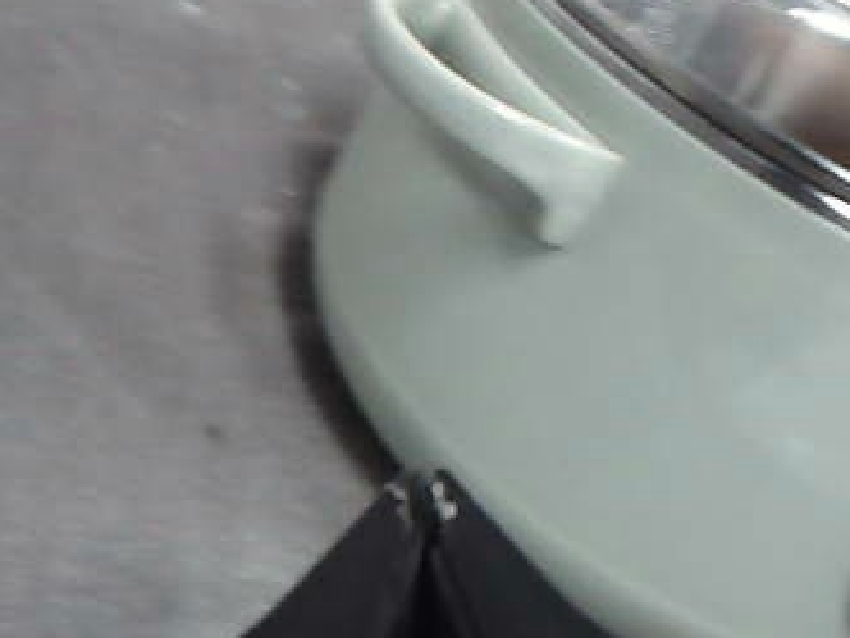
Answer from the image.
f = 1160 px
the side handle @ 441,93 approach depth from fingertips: 12 centimeters
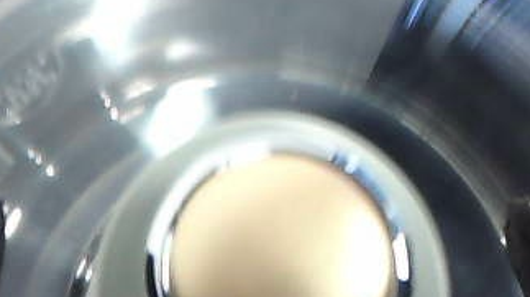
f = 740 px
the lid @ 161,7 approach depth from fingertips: 11 centimeters
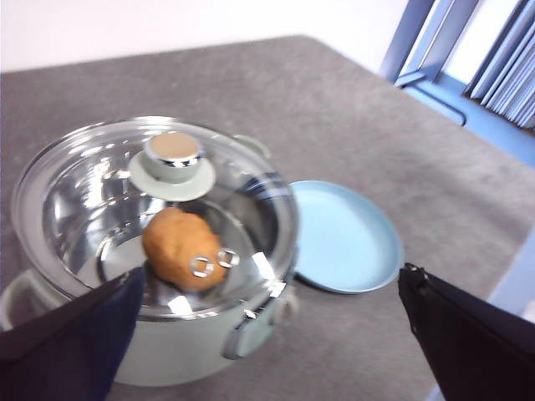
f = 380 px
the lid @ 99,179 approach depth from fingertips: 26 centimeters
